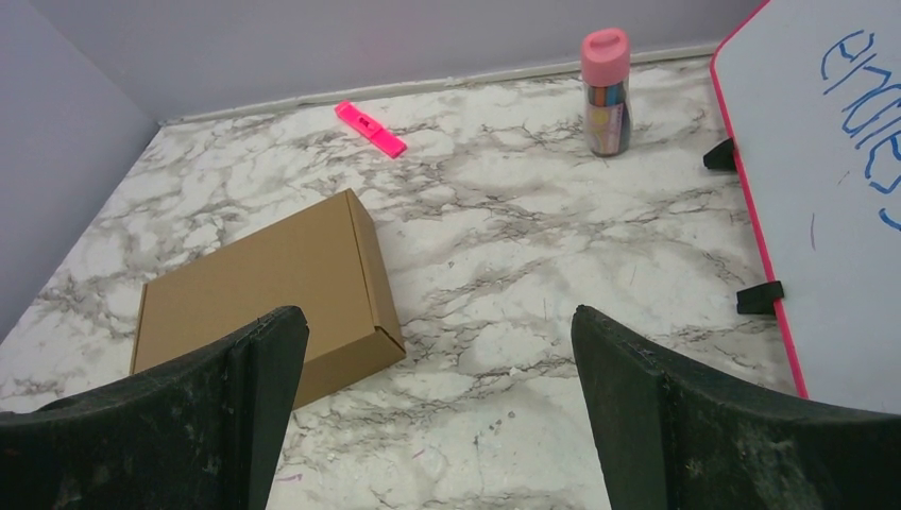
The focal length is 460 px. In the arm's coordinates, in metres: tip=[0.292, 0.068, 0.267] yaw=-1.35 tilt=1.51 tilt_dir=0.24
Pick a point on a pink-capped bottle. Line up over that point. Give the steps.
Pink-capped bottle: pixel (605, 58)
Going straight down, the gripper lands at: (547, 476)
Gap right in the picture ≈ 0.107 m
Gap up in the picture ≈ 0.302 m
Picture right, in the arm's axes = (cos(yaw), sin(yaw)) = (cos(-1.35), sin(-1.35)) = (0.219, -0.976)
Picture up, in the arm's axes = (-sin(yaw), cos(yaw)) = (0.976, 0.219)
Move = gap right × picture right + gap up × picture up = 0.107 × (0.219, -0.976) + 0.302 × (0.976, 0.219) = (0.318, -0.038) m
New position = tip + move = (0.292, 0.068) + (0.318, -0.038) = (0.610, 0.030) m
Length of the move = √(0.318² + (-0.038)²) = 0.320 m
Lined up before moving (within 0.02 m)? 0.320 ≥ 0.02, so no
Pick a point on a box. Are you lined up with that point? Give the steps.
Box: pixel (308, 265)
Going straight down, the gripper lands at: (547, 476)
Gap right in the picture ≈ -0.200 m
Gap up in the picture ≈ 0.190 m
Picture right, in the arm's axes = (cos(yaw), sin(yaw)) = (cos(-1.35), sin(-1.35)) = (0.219, -0.976)
Picture up, in the arm's axes = (-sin(yaw), cos(yaw)) = (0.976, 0.219)
Move = gap right × picture right + gap up × picture up = -0.200 × (0.219, -0.976) + 0.190 × (0.976, 0.219) = (0.142, 0.237) m
New position = tip + move = (0.292, 0.068) + (0.142, 0.237) = (0.434, 0.305) m
Length of the move = √(0.142² + 0.237²) = 0.276 m
Lined up (within 0.02 m)? 0.276 ≥ 0.02, so no
